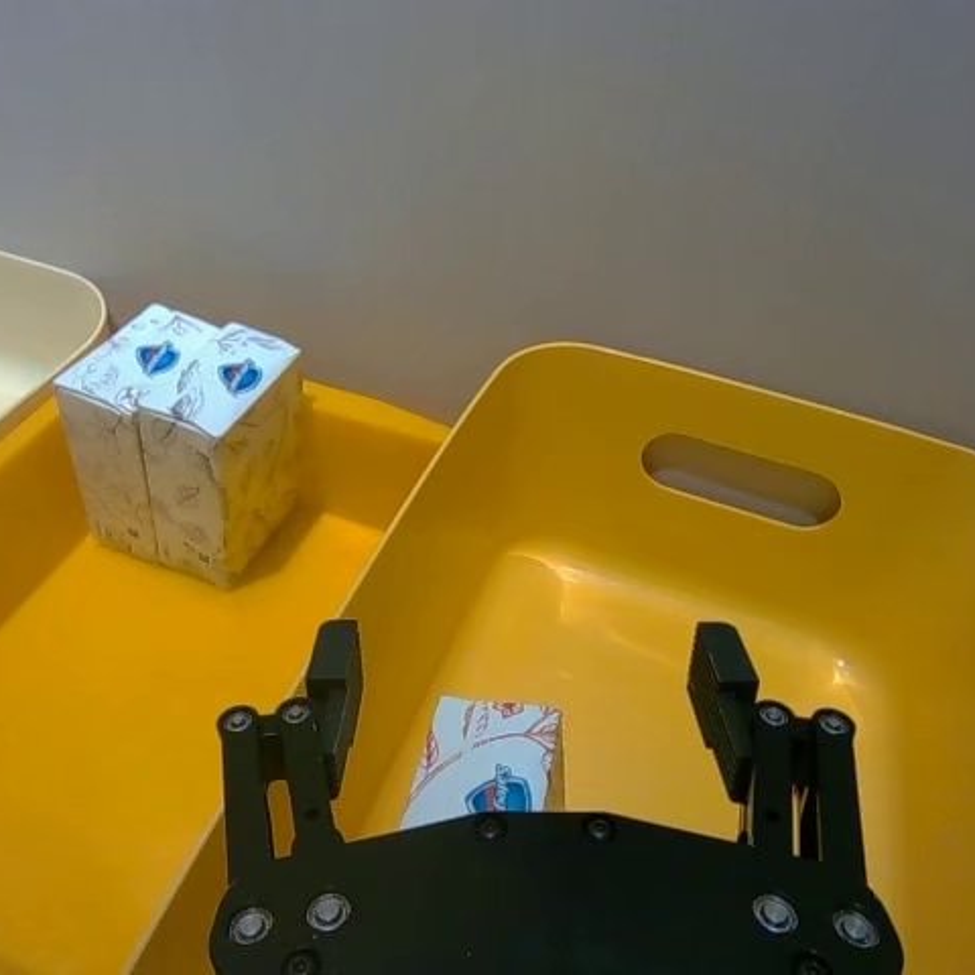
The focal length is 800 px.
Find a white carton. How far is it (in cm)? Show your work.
Position in the image: (490, 760)
Endpoints: (421, 762), (563, 762)
Size in the image = 563 - 421 = 142 px
Real size ~ 3.8 cm
Distance = focal length * real size / size in the image = 800 * 3.8 / 142 = 21.4 cm
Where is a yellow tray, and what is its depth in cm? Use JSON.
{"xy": [31, 681], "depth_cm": 32.0}
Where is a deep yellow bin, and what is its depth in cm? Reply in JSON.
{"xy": [541, 573], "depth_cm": 37.7}
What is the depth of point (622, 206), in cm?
27.4
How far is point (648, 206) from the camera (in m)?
0.271
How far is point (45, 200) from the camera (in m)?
0.367
